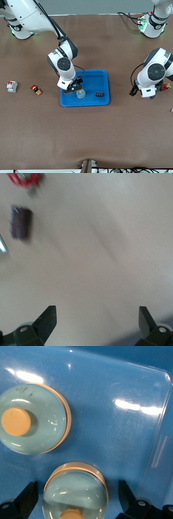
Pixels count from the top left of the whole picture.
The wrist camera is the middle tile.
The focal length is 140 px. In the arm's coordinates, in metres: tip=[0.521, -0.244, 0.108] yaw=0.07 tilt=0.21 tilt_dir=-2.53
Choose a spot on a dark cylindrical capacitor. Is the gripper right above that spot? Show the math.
Dark cylindrical capacitor: at (21, 222)
Going straight down, the gripper lands at: (111, 280)
Offset right in the image ≈ -0.170 m
Offset up in the image ≈ 0.118 m
Image right, in the arm's axes = (cos(yaw), sin(yaw)) = (cos(0.07), sin(0.07)) = (0.998, 0.070)
Image up, in the arm's axes = (-sin(yaw), cos(yaw)) = (-0.070, 0.998)
Move = offset right × image right + offset up × image up = -0.170 × (0.998, 0.070) + 0.118 × (-0.070, 0.998) = (-0.178, 0.106) m
Goal = tip + move = (0.521, -0.244) + (-0.178, 0.106) = (0.343, -0.138) m
Length of the move = √((-0.178)² + 0.106²) = 0.207 m
Lined up (within 0.02 m)? 0.207 ≥ 0.02, so no
